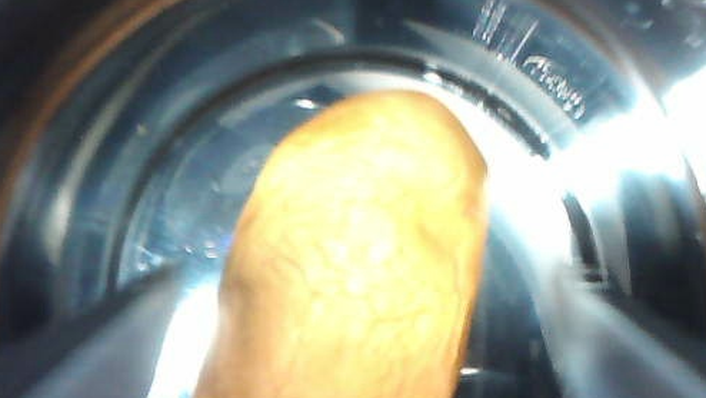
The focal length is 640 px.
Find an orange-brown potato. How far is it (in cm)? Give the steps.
Pixel: (358, 255)
Endpoints: (224, 269), (469, 329)
Size in the image = √((469 − 224)² + (329 − 269)²) = 252 px
Real size ≈ 4.4 cm
Distance = focal length × real size ÷ size in the image = 640 × 4.4 ÷ 252 = 11.2 cm
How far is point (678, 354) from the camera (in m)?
0.077
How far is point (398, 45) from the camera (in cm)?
18.6
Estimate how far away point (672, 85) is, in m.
0.150
